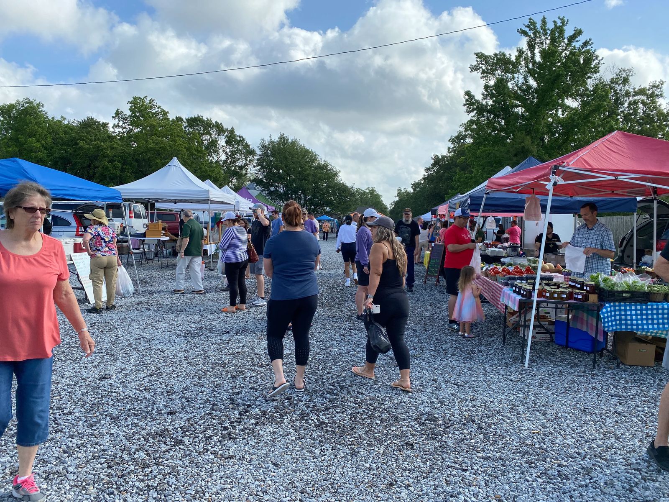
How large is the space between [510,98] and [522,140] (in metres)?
2.97

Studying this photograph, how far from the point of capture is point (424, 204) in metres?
69.4

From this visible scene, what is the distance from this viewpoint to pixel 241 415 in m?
3.73

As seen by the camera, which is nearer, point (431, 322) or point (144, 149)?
point (431, 322)

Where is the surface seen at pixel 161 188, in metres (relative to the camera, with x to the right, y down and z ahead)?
(-4.98, -1.80, 11.90)

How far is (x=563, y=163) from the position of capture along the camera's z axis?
5031 millimetres

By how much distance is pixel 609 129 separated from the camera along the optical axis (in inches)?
936

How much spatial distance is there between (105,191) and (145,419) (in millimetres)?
6789

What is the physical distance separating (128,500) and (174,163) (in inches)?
488

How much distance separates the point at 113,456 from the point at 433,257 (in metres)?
10.2

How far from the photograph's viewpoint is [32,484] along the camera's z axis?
2.48 meters

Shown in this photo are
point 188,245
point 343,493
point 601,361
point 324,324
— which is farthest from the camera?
point 188,245

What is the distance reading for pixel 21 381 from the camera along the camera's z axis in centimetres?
233

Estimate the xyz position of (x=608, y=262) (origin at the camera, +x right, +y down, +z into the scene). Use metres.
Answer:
(3.90, 0.16, 5.88)

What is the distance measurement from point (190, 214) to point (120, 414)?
6194 millimetres

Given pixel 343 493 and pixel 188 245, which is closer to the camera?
pixel 343 493

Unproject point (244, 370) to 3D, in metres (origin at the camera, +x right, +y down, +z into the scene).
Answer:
(-1.06, 1.40, 4.85)

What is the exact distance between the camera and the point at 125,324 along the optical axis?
6945 mm

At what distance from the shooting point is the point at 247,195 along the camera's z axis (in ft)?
126

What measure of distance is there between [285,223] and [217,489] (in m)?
2.31

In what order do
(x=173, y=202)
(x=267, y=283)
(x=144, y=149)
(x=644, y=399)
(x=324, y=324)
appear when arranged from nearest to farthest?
(x=644, y=399), (x=324, y=324), (x=267, y=283), (x=173, y=202), (x=144, y=149)

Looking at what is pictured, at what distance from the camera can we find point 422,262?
59.9 ft
